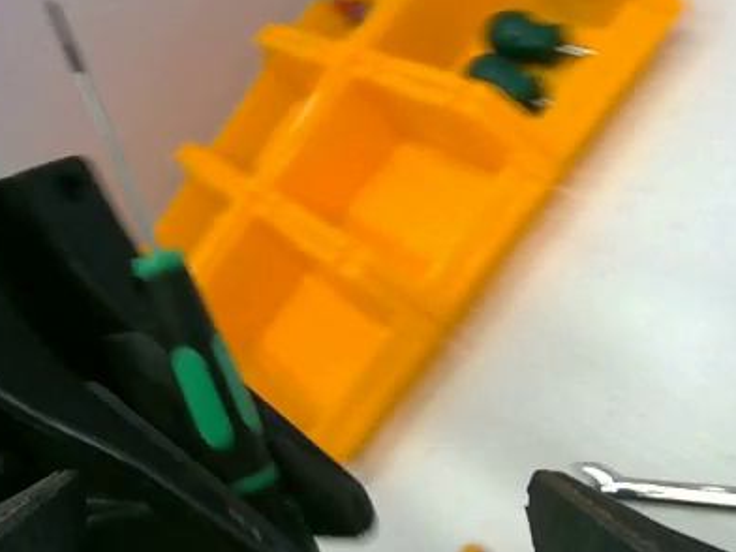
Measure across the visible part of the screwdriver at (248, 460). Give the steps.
True size ≈ 1.3 cm
Endpoints: (215, 474), (270, 451)
Size in the image = √((270 - 215)² + (474 - 451)²) = 60 px
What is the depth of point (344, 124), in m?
0.54
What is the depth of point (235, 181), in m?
0.56
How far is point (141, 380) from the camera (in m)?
0.17
